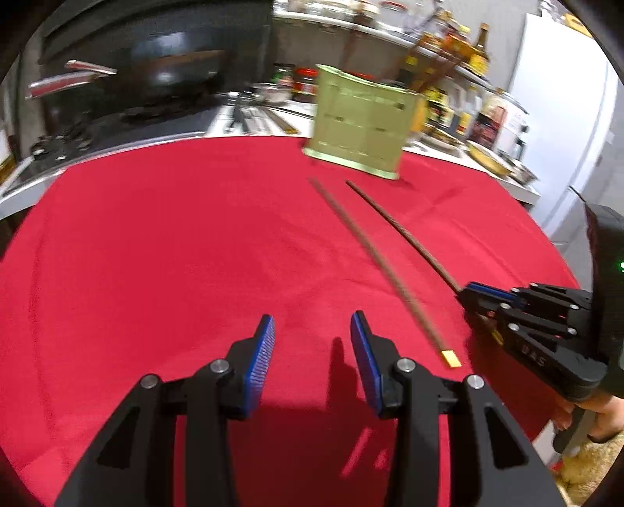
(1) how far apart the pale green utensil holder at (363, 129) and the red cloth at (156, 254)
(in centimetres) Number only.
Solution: 27.9
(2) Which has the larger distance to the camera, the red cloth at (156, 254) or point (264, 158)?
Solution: point (264, 158)
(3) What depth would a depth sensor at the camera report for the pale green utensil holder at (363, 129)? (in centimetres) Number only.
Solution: 27.5
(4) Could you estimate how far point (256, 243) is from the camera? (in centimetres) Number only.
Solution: 19.3
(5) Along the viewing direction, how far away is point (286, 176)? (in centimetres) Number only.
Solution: 27.2
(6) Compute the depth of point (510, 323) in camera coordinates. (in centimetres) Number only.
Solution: 12.1
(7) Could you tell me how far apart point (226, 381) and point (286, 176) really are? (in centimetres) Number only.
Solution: 24.7
